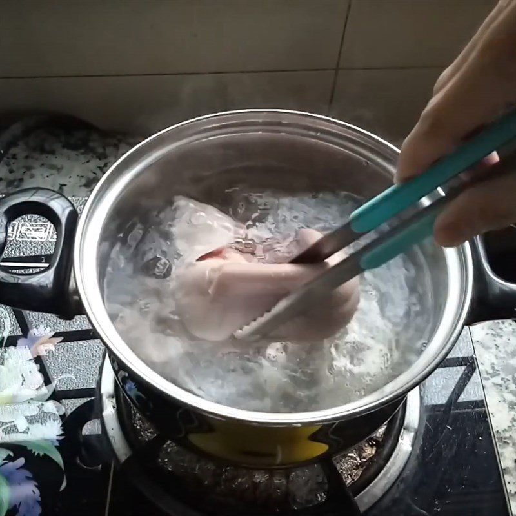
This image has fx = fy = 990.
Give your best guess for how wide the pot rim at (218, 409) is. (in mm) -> The pot rim at (218, 409) has a width of 204 millimetres.
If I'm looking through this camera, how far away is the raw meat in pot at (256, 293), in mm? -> The distance between the lens and the raw meat in pot at (256, 293) is 573 millimetres.
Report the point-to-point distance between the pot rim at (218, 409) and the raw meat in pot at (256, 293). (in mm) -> The raw meat in pot at (256, 293) lies at a distance from the pot rim at (218, 409) of about 84 millimetres.
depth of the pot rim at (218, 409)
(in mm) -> From the lens, the pot rim at (218, 409) is about 515 millimetres away.
